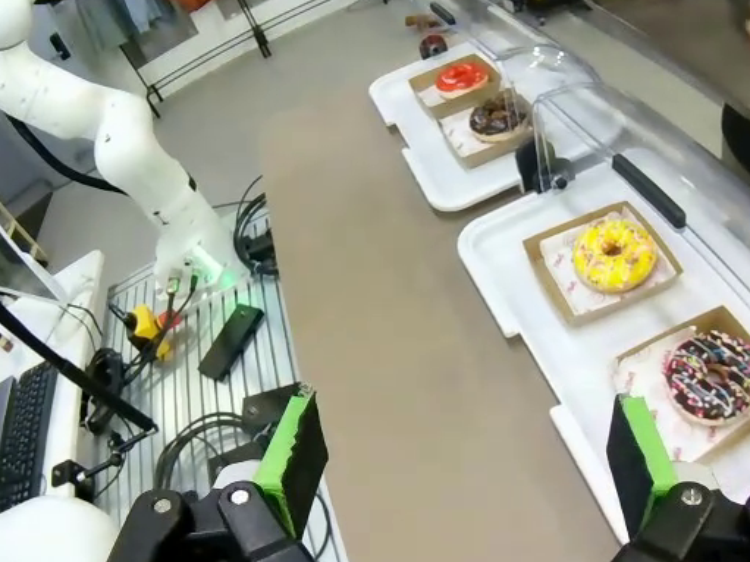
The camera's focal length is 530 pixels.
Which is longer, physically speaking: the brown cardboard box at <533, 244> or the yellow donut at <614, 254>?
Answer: The brown cardboard box.
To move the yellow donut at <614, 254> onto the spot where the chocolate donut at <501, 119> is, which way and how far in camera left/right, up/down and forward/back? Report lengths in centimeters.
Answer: 10.4 cm to the left, 21.3 cm up, 22.0 cm forward.
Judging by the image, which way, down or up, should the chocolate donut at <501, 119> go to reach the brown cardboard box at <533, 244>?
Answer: Down.
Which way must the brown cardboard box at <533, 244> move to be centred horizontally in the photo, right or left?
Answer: Left.
